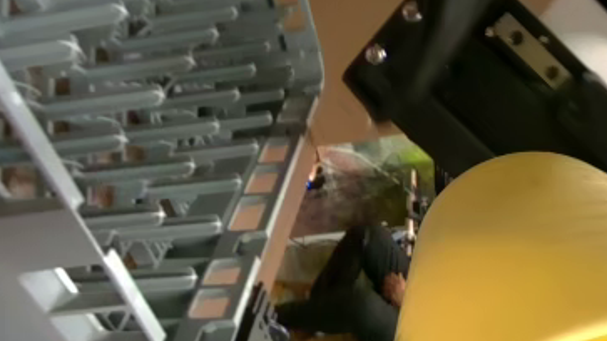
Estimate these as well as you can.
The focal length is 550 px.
Seen from the camera, pixel (20, 333) lies at a depth of 307 mm.
The estimated depth of pixel (447, 238) from the camera is 101 mm.
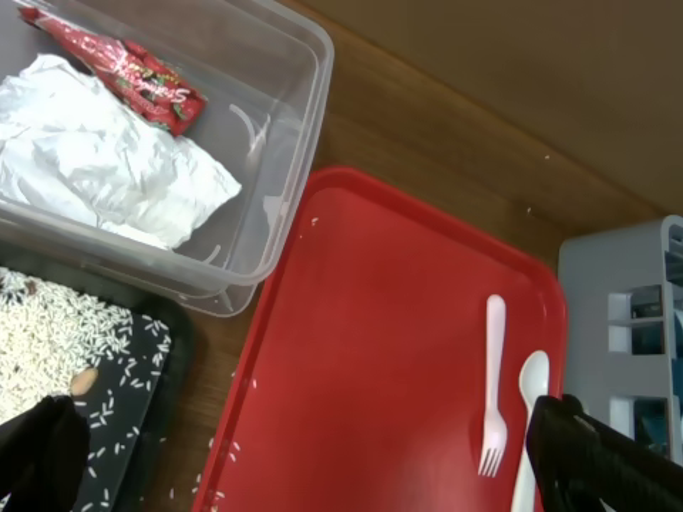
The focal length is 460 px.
Seen from the camera, pixel (209, 68) lies at a depth of 364 mm.
The estimated depth of pixel (204, 435) from the camera is 310 mm.
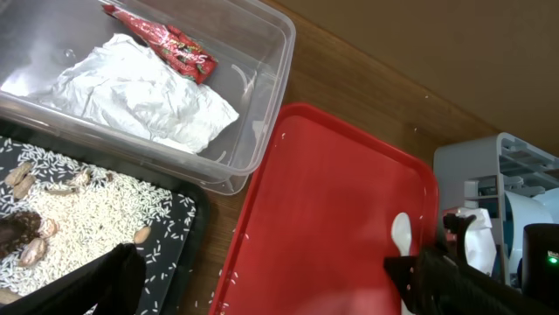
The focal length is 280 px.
Seen from the camera, pixel (528, 258) lies at a depth of 232 mm.
The estimated depth of pixel (545, 212) from the camera is 377 mm.
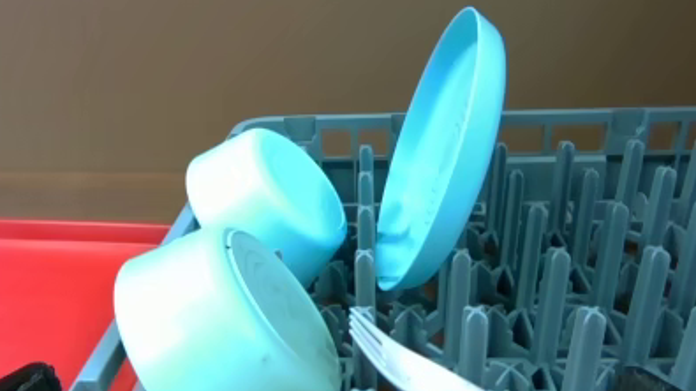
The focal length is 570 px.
Seen from the camera, pixel (303, 268) lies at a depth of 365 mm.
The estimated depth of pixel (418, 122) from the camera is 439 mm.
